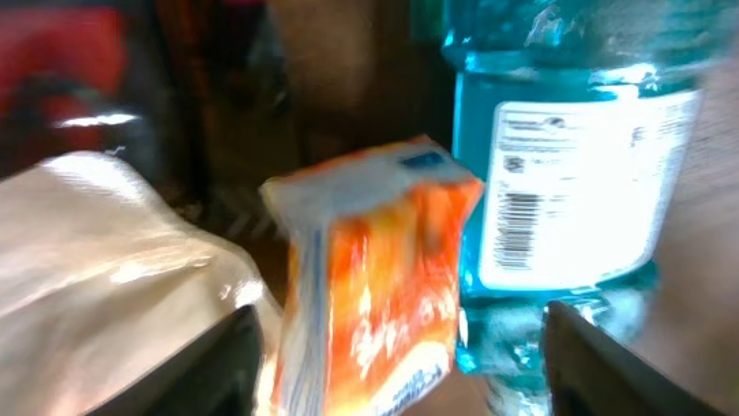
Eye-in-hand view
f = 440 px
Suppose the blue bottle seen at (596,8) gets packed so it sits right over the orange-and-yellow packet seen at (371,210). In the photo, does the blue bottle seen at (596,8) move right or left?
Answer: left
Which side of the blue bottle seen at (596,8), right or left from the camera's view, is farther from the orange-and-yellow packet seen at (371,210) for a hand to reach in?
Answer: right
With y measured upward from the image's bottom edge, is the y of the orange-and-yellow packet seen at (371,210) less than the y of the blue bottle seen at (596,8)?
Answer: yes
